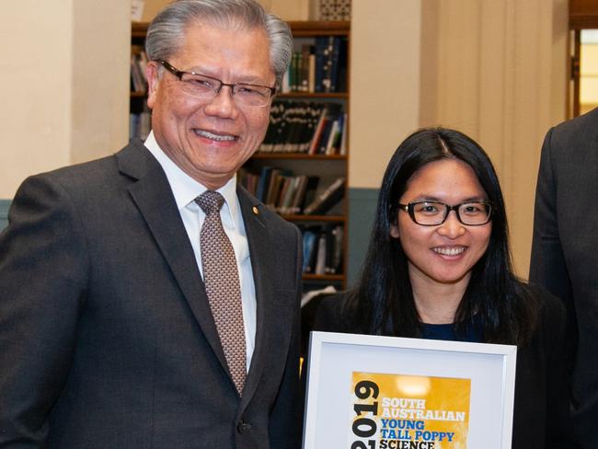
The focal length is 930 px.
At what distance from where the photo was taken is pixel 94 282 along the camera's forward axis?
1.82 meters

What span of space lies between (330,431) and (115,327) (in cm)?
53

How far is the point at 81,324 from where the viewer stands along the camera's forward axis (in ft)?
6.04

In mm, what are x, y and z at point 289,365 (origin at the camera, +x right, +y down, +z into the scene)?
(-23, 335, 2221)

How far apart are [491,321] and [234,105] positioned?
2.65 ft

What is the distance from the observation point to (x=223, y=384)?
1.90 m

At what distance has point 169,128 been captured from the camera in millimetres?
2031

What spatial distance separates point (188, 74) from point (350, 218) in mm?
4991

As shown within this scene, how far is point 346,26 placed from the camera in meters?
7.84

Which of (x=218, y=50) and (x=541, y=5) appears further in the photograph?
(x=541, y=5)

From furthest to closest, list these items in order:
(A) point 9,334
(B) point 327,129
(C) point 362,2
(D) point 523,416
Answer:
1. (B) point 327,129
2. (C) point 362,2
3. (D) point 523,416
4. (A) point 9,334

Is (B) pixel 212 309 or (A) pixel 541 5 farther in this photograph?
(A) pixel 541 5

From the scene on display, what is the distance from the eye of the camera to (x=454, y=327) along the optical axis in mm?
2262

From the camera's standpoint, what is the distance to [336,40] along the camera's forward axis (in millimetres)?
7938

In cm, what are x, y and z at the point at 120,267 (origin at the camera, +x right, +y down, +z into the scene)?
(-35, 8, 184)

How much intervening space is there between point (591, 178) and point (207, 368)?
3.34 feet

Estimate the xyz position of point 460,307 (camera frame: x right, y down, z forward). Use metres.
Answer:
(0.39, 0.20, 2.28)

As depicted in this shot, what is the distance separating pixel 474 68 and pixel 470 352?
18.7 ft

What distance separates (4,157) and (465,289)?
7.27 feet

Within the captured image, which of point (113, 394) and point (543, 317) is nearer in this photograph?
point (113, 394)

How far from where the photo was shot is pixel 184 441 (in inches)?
73.3

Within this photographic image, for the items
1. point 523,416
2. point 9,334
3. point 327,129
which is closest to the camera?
point 9,334

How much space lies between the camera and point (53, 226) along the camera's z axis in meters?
1.79
